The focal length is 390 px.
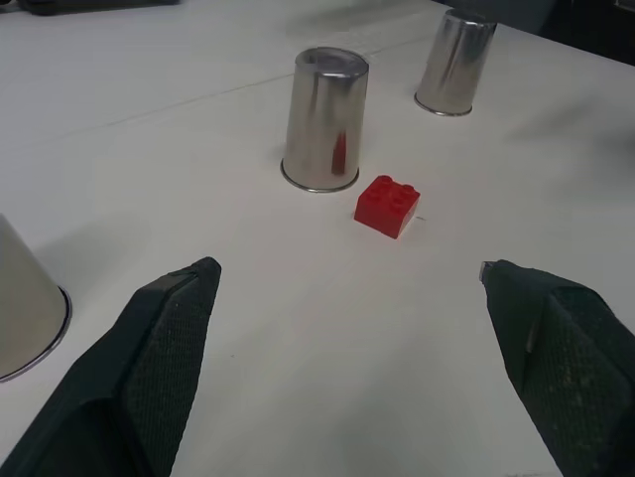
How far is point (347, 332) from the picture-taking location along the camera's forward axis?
0.194 m

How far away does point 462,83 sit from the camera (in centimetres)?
36.8

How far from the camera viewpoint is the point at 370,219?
0.828 feet

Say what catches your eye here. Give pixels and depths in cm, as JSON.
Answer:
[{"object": "block", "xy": [387, 207], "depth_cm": 24.4}]

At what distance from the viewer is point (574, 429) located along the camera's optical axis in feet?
0.215

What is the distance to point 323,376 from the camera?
17.3cm

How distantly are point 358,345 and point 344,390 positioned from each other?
0.025m

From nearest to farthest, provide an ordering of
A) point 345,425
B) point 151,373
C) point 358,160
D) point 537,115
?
point 151,373, point 345,425, point 358,160, point 537,115

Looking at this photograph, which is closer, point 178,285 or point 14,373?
point 178,285

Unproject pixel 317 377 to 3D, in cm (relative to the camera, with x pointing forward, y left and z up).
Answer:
(17.2, 0.1, -6.1)

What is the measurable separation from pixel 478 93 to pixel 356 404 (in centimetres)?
38.9

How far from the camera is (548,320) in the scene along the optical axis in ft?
0.238

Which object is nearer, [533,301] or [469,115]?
[533,301]

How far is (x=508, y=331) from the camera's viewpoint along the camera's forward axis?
88 millimetres

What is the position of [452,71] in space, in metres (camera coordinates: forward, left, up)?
(0.362, -0.123, 0.156)

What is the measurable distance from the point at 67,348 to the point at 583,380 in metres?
0.201

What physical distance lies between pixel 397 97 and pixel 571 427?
15.13 inches

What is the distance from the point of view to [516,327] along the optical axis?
3.31 inches
